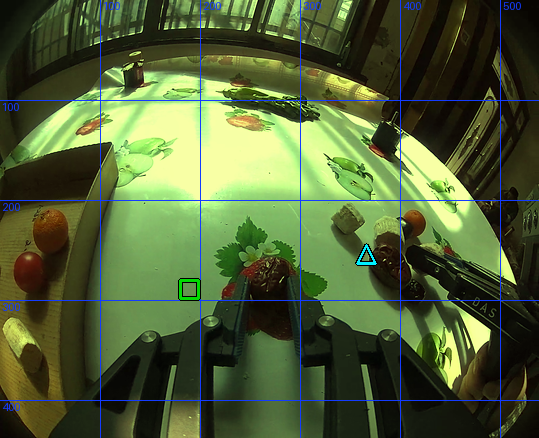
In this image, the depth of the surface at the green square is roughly 0.118 metres.
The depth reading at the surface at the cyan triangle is 0.171 metres.
